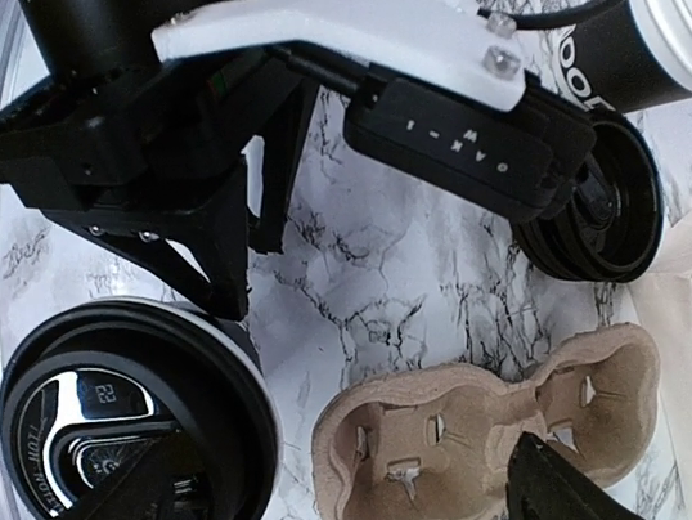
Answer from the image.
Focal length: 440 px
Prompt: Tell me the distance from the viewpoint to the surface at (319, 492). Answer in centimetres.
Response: 19.3

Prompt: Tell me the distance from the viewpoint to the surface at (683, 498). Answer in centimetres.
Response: 28.4

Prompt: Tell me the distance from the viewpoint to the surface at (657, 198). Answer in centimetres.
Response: 20.6

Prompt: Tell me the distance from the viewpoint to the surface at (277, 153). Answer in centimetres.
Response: 14.7

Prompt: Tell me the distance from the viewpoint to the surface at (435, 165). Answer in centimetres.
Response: 8.9

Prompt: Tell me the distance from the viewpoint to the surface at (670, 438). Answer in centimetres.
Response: 27.6

